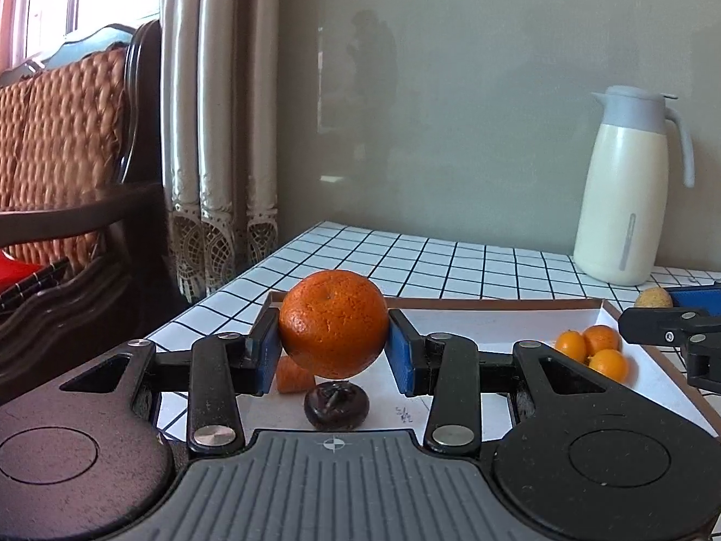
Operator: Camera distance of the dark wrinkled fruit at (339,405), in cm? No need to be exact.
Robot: 25
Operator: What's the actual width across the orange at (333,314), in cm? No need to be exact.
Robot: 4
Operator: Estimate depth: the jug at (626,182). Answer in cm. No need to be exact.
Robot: 44
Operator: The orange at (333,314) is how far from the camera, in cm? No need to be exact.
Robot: 13
